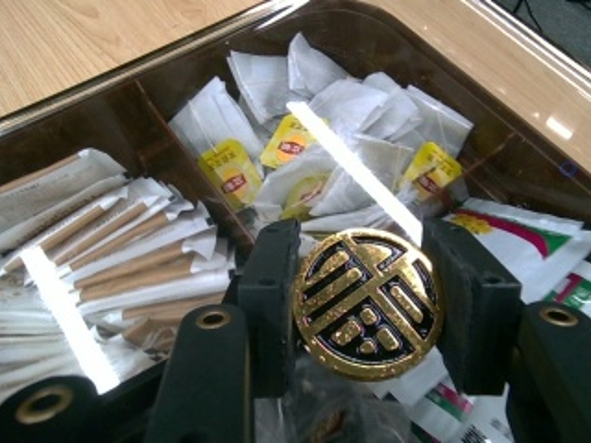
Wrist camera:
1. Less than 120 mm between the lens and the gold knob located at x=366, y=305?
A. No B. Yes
B
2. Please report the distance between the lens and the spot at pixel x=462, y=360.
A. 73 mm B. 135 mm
A
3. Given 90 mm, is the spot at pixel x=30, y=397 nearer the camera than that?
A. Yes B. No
A
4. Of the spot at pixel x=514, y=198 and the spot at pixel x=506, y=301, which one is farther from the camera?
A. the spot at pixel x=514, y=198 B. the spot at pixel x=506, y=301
A
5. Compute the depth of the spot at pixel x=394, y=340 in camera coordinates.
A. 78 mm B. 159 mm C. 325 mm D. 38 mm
A
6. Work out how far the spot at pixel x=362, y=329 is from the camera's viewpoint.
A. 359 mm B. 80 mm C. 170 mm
B
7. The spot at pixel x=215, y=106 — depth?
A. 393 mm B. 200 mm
B
